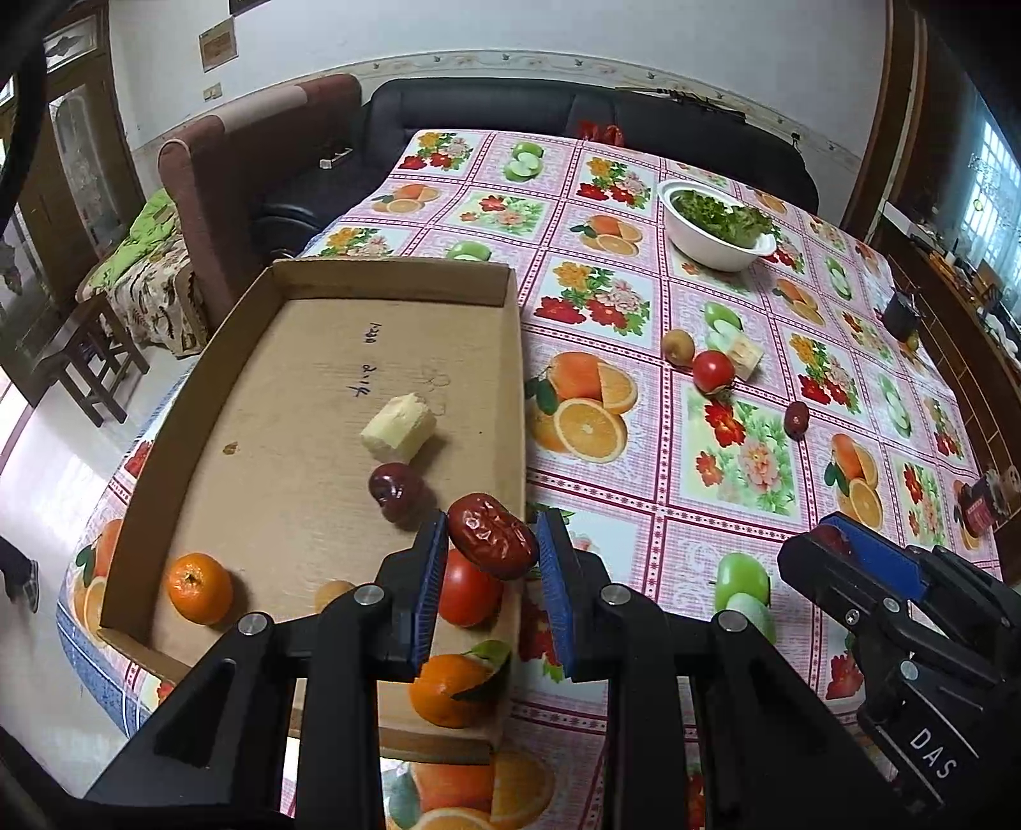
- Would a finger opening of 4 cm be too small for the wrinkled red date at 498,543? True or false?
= False.
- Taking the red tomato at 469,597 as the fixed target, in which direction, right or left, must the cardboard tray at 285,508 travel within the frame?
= right
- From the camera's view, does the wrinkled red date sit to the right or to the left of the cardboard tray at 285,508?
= right
